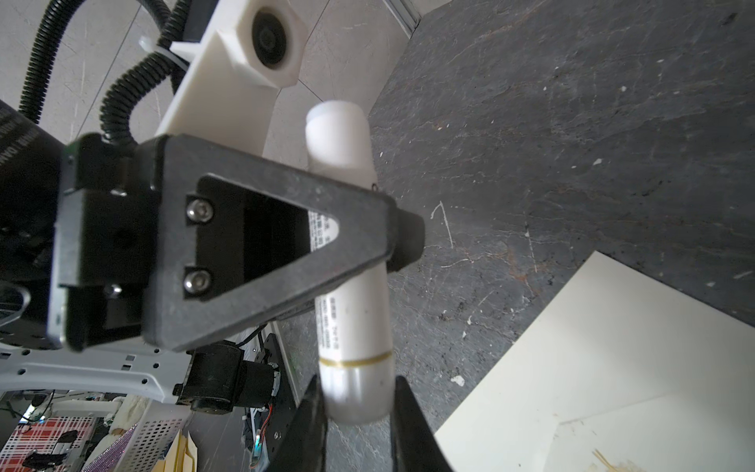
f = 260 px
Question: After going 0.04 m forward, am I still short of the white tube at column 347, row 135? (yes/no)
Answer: No.

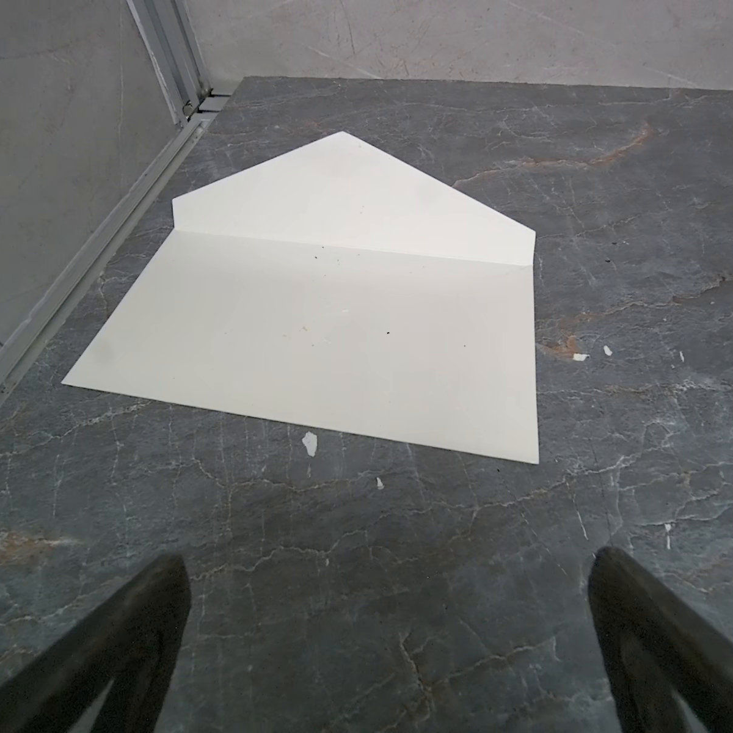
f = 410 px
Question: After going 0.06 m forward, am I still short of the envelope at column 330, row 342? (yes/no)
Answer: Yes.

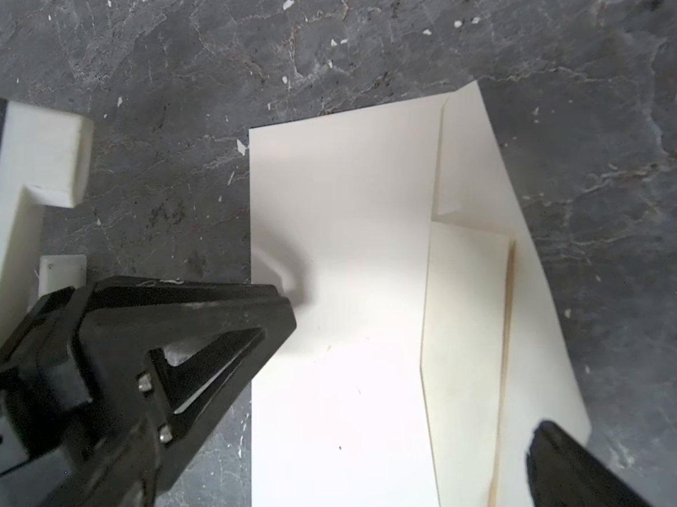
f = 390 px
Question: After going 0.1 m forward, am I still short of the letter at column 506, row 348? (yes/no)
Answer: No.

